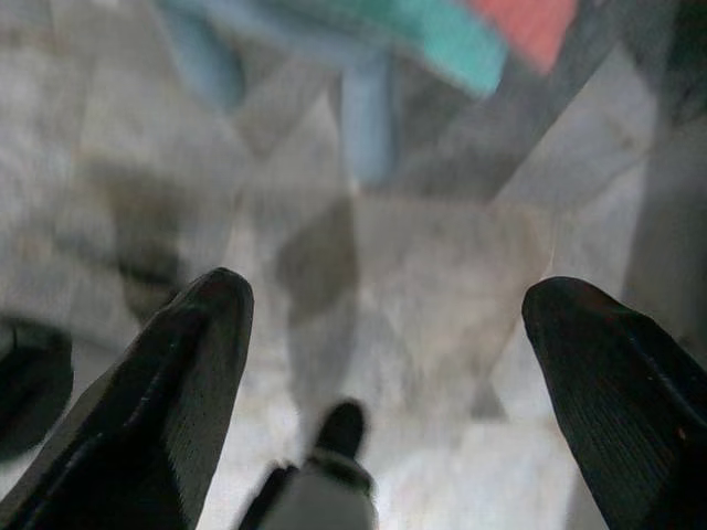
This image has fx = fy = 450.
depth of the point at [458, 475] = 63.0cm
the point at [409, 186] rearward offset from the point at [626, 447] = 61.2cm
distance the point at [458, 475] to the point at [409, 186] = 42.3cm
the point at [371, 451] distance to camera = 63.0cm
